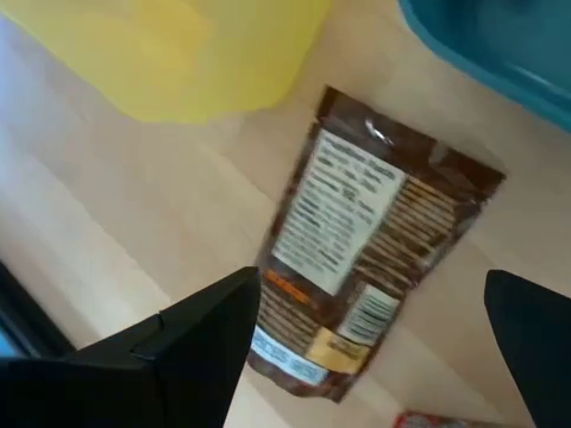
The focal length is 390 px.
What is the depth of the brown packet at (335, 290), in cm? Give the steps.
Real size ~ 12.2 cm
Edge pixels: (287, 390), (415, 130)
Size in the image = sqrt((415 - 287)**2 + (390 - 130)**2) = 290 px
Distance = focal length * real size / size in the image = 390 * 12.2 / 290 = 16.4 cm
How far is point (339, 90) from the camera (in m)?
0.16
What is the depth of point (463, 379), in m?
0.17
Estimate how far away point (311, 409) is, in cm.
19.9
